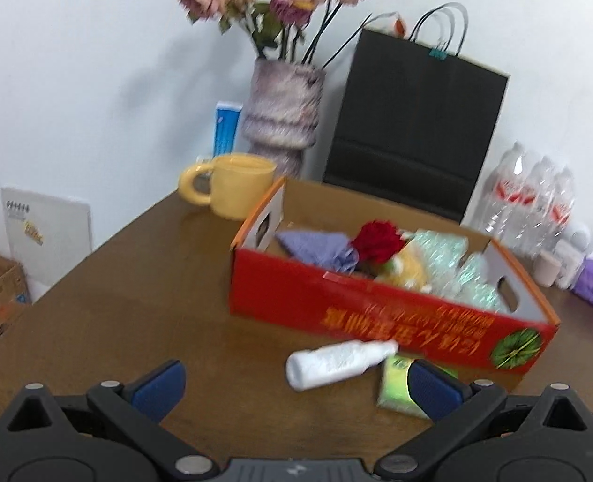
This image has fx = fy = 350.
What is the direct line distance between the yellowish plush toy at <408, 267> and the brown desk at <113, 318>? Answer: 299mm
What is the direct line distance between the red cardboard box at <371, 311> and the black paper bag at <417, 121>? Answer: 367mm
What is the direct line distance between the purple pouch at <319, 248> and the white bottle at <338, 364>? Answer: 184mm
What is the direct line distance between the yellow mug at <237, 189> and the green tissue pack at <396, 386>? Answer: 344mm
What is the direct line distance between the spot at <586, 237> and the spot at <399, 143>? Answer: 495mm
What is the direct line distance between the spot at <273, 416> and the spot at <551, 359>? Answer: 361mm
